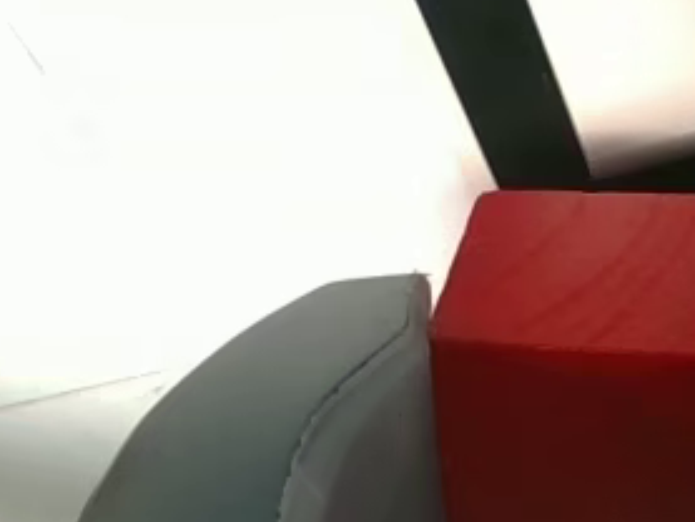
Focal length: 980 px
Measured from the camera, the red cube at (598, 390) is 106 mm away.
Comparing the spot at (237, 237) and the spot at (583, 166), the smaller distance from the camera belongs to the spot at (583, 166).
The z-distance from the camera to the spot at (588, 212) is 130 mm.
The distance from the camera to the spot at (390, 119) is 187 mm.
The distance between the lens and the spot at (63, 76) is 204 mm.
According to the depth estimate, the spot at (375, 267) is 207 mm from the camera.
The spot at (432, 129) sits 185 mm from the camera.
